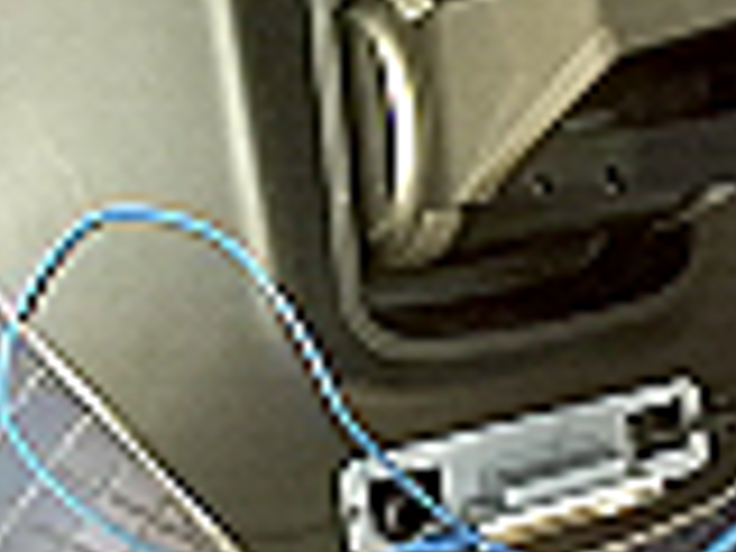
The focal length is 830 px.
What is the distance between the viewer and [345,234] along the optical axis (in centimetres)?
36.9

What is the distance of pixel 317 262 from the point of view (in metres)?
0.380

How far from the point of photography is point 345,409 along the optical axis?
400mm

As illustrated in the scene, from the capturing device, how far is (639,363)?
1.517 feet

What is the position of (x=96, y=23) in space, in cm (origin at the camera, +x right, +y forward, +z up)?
(-11.9, 36.2, 11.1)

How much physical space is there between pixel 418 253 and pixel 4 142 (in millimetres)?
183

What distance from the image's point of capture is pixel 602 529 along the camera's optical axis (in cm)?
45.3

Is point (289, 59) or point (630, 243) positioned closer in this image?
point (289, 59)

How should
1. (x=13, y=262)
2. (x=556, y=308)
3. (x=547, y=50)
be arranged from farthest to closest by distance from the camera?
(x=556, y=308) > (x=13, y=262) > (x=547, y=50)

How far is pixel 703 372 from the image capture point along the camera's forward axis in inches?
18.86

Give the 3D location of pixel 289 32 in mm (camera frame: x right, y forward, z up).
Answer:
(-35, 366, 107)

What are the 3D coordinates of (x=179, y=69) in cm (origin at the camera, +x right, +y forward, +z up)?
(-8.5, 37.3, 9.3)

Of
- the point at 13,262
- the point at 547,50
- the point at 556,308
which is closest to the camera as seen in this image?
the point at 547,50

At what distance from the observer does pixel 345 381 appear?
1.307 ft

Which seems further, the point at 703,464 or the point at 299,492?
the point at 703,464

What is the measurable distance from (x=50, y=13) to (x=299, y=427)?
8.56 inches

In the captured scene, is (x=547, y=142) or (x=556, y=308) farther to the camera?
(x=556, y=308)

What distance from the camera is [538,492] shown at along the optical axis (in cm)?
42.4

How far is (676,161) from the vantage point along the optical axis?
0.740 ft

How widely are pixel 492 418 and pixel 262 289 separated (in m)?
0.141

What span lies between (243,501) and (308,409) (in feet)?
0.174

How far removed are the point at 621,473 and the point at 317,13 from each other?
0.286 meters

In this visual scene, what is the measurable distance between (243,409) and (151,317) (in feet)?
0.200
